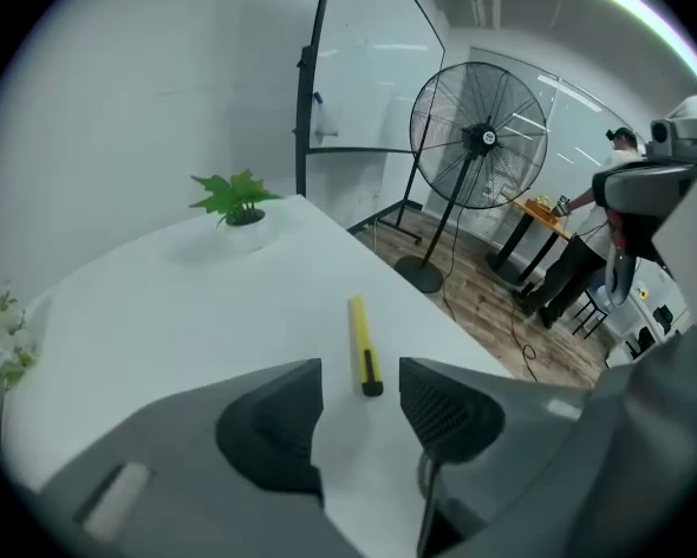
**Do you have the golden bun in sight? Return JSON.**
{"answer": false}

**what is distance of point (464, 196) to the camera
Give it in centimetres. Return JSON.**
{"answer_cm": 84.4}

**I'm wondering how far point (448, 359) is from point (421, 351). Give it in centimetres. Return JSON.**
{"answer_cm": 2.8}

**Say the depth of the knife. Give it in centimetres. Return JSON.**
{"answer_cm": 14.4}

